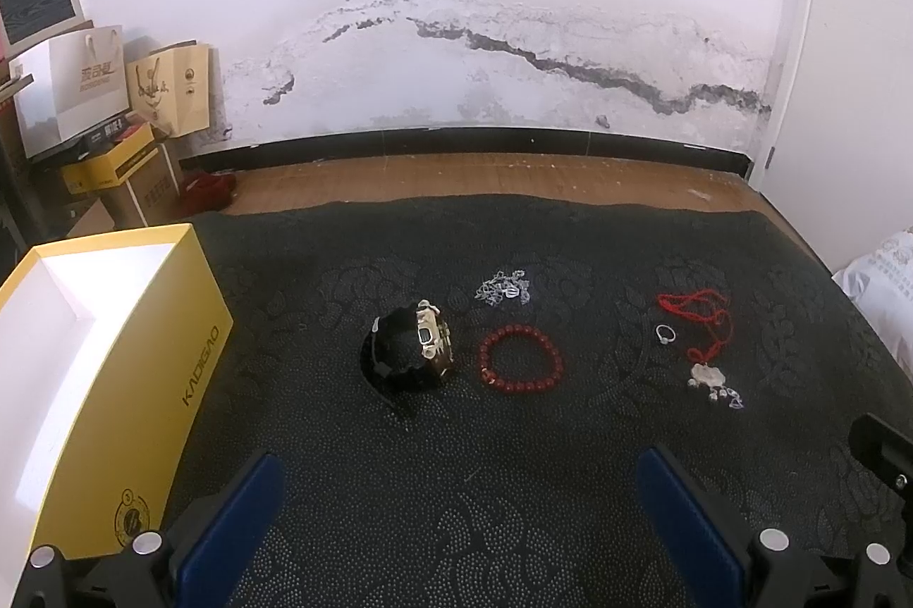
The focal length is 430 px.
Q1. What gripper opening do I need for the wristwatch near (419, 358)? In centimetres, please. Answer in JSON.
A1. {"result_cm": 6.5}

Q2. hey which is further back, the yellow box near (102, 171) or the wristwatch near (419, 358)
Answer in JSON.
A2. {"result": "yellow box"}

